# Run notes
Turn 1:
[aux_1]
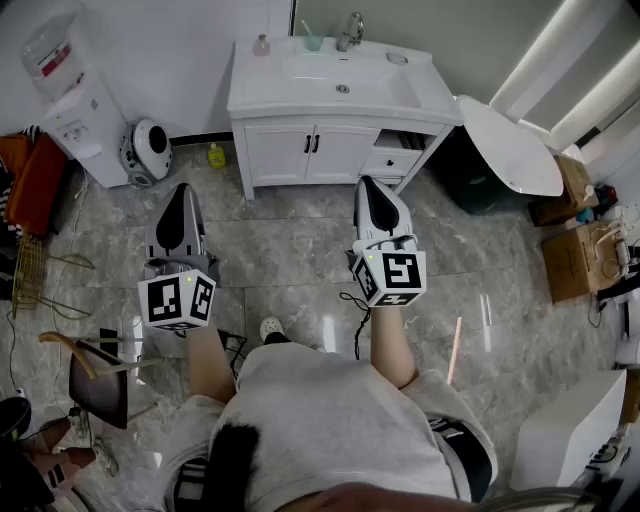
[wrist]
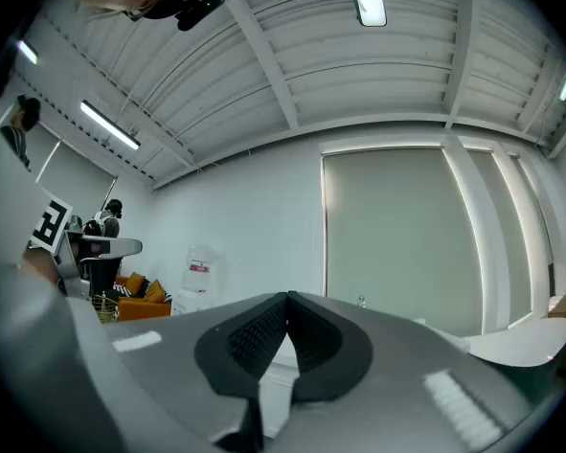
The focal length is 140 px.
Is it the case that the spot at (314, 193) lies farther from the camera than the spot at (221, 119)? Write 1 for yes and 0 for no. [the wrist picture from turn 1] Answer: 0
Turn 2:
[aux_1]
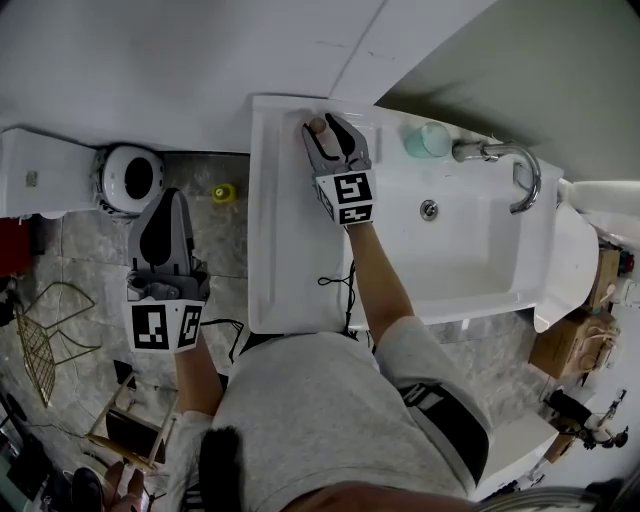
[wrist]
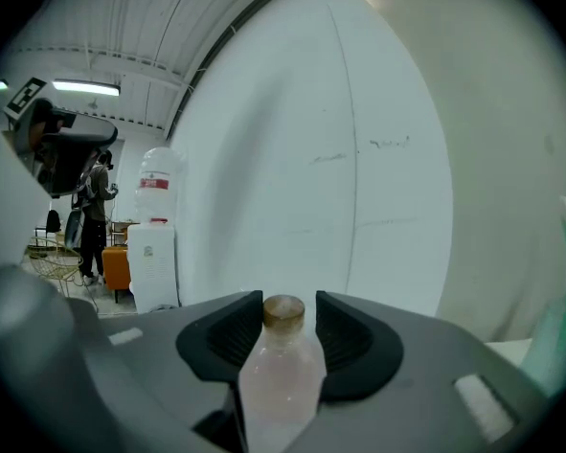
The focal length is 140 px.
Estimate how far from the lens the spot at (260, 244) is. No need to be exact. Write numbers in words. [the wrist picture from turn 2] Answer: Twenty-five centimetres
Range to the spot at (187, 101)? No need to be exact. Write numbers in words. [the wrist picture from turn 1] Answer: One hundred twenty-three centimetres
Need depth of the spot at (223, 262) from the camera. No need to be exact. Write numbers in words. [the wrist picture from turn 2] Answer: Thirty-five centimetres
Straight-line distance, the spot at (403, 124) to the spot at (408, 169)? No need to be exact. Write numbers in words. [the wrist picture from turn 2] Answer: Five centimetres
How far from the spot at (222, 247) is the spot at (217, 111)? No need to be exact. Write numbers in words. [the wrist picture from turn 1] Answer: One hundred sixty-six centimetres
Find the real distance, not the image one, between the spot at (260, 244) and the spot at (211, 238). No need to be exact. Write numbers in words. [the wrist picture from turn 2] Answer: Twenty-three centimetres
